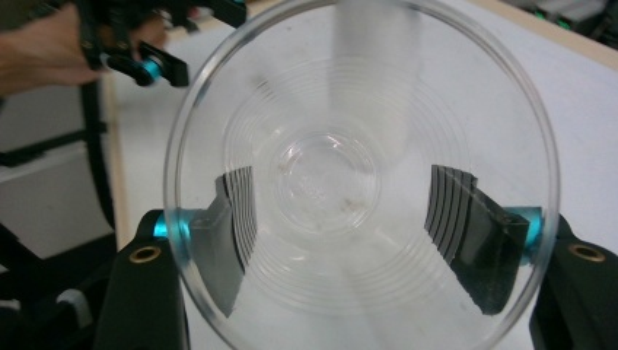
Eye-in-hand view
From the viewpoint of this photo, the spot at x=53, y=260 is 49.9 centimetres away.
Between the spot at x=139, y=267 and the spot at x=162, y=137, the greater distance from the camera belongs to the spot at x=162, y=137.
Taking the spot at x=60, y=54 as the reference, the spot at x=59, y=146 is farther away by 110.1 centimetres.
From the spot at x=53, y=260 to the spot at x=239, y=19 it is 48.8 centimetres.
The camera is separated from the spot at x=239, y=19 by 29.2 centimetres.
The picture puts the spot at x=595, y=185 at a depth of 24.9 centimetres.
